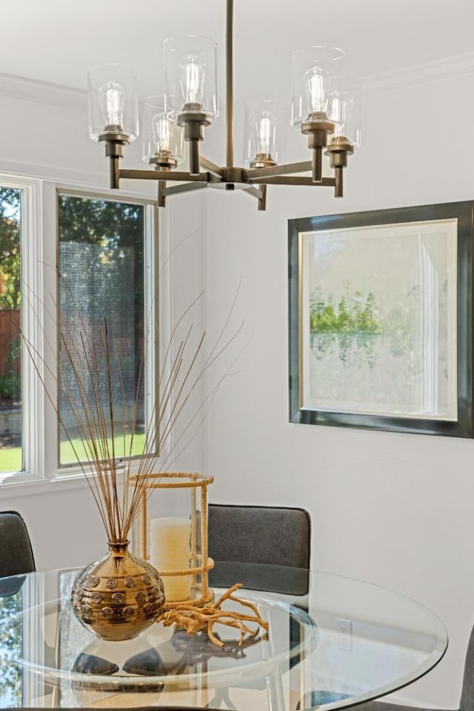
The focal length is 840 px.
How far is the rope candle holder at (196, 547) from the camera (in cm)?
223.8
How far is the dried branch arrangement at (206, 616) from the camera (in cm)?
210.0
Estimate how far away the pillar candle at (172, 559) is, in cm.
222.9
